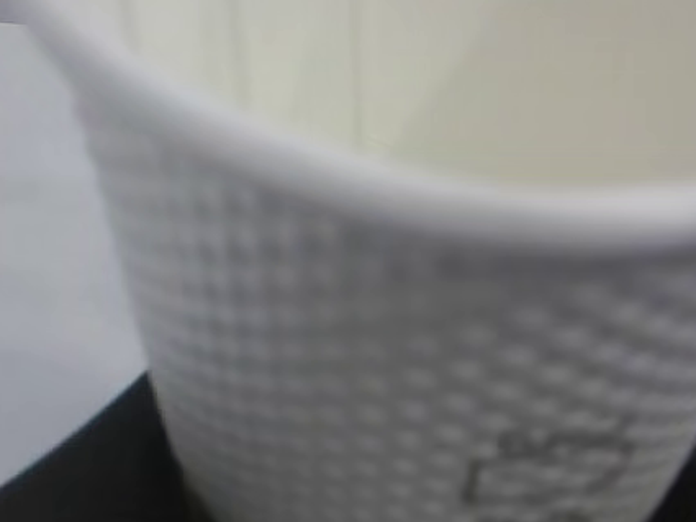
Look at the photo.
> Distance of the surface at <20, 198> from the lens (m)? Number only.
0.419
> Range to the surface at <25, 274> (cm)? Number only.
38.0
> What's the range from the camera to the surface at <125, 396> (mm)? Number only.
102
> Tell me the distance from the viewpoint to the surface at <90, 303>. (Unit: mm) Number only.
372
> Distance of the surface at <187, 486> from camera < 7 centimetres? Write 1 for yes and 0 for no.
0
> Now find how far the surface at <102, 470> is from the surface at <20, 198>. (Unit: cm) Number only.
36.6
